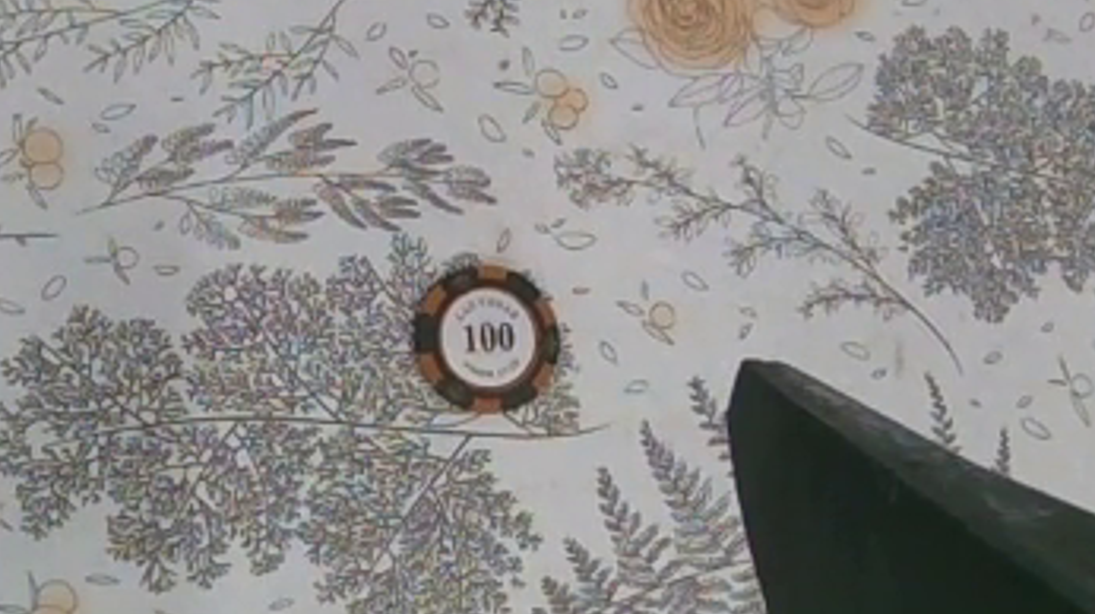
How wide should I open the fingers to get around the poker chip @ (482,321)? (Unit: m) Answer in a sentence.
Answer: The physical width of the poker chip @ (482,321) comes out to 0.040 m.
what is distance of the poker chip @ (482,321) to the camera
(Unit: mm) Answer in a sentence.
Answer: The poker chip @ (482,321) appears at a camera distance of 365 mm.
